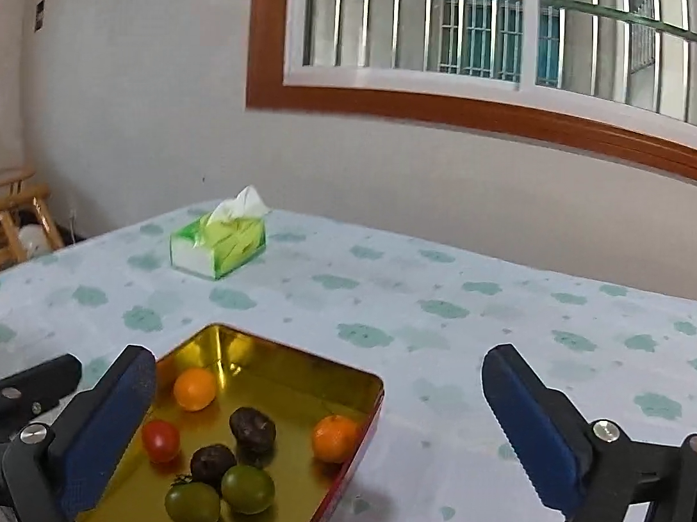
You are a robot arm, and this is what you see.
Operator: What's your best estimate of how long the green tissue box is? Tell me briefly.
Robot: It's 14.1 cm long.
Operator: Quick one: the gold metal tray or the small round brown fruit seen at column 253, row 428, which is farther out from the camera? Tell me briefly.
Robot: I'd go with the gold metal tray.
